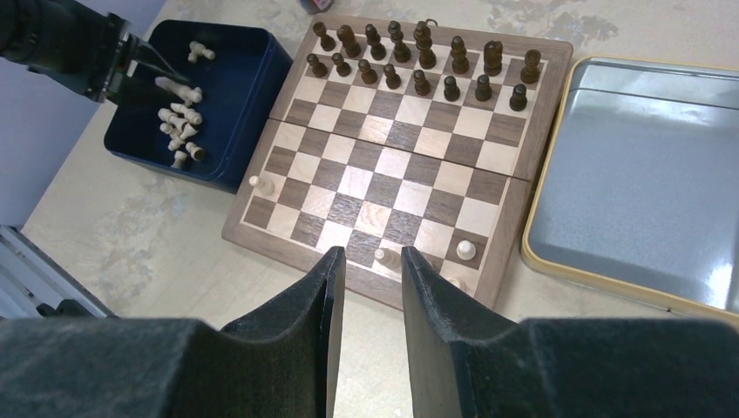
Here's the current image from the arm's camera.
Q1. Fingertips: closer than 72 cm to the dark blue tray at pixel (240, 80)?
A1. Yes

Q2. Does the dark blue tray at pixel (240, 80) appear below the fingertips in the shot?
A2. No

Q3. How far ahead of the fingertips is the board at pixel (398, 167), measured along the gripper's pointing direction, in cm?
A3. 18.4 cm

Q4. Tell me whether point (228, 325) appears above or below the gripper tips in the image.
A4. Below

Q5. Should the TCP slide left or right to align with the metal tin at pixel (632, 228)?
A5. Right

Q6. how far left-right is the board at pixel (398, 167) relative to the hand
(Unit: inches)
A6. Right 0.9 in

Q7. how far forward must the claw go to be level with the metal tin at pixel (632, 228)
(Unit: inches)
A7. 4.3 in

